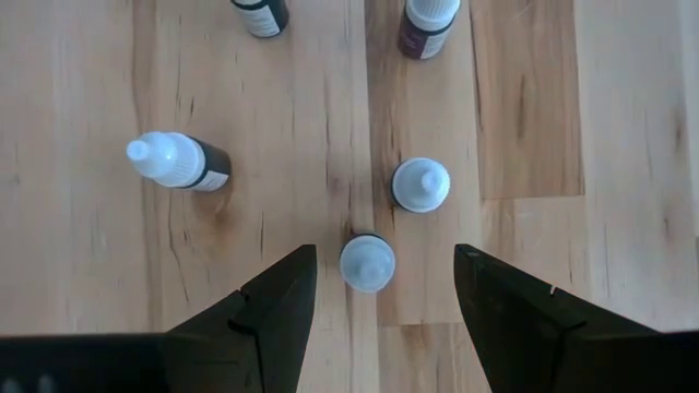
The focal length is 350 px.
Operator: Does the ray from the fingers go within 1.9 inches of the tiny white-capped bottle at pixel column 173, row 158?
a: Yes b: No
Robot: b
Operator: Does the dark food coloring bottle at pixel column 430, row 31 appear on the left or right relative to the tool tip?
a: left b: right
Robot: b
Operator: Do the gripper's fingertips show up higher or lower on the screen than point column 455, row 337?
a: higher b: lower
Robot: a
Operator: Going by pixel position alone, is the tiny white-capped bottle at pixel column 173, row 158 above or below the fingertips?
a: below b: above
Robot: b
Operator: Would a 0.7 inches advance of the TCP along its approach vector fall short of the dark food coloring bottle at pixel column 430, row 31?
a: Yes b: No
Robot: a
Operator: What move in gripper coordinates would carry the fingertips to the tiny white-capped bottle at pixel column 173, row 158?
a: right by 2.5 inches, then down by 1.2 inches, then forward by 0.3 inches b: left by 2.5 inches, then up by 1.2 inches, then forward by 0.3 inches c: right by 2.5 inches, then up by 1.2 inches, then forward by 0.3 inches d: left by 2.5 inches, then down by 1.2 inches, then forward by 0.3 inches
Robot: b
